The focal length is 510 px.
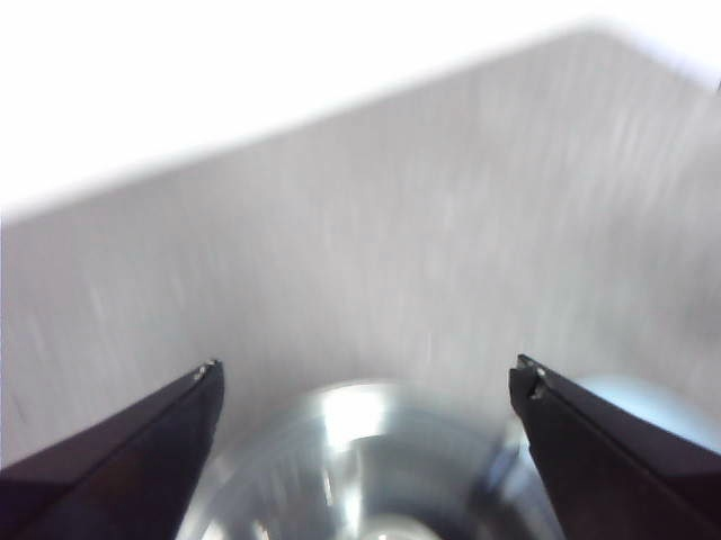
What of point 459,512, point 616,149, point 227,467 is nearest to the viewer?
point 227,467

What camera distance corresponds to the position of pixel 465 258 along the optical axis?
622 millimetres

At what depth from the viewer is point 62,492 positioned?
7.2 cm

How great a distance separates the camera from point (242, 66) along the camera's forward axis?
67.2 centimetres

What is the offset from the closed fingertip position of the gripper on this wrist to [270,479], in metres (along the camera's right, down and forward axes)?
(-0.065, 0.112, 0.209)

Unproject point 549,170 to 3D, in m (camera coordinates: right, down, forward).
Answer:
(0.256, -0.143, 0.728)

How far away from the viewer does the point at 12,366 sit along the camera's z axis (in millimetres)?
528

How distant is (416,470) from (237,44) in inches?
21.64

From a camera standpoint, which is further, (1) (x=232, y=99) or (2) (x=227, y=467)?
(1) (x=232, y=99)

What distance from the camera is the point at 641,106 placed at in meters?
0.827

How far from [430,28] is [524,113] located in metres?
0.196

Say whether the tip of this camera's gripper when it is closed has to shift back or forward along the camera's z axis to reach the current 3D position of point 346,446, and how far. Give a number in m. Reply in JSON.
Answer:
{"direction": "forward", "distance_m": 0.229}

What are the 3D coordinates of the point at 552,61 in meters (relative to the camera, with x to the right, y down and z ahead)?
(0.326, -0.373, 0.913)

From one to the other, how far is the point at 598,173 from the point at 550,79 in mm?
245

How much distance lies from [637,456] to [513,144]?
0.738 meters

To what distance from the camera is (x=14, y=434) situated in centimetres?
48.0

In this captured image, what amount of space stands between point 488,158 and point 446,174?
0.245 ft

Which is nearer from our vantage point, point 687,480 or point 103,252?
point 687,480

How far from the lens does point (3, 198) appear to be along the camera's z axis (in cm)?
62.7

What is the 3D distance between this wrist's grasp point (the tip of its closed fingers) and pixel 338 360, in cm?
40.4

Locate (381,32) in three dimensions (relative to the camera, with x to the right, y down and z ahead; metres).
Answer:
(0.018, -0.348, 0.747)

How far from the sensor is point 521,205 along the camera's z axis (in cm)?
68.2

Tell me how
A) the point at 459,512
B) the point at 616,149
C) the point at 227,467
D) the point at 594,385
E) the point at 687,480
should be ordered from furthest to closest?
1. the point at 616,149
2. the point at 594,385
3. the point at 459,512
4. the point at 227,467
5. the point at 687,480

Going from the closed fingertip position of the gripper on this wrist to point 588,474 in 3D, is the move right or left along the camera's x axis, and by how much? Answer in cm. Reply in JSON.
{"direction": "right", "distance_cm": 4.1}

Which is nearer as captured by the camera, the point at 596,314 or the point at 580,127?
the point at 596,314

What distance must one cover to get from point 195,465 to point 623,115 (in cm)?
87.4

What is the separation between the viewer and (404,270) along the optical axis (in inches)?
23.98
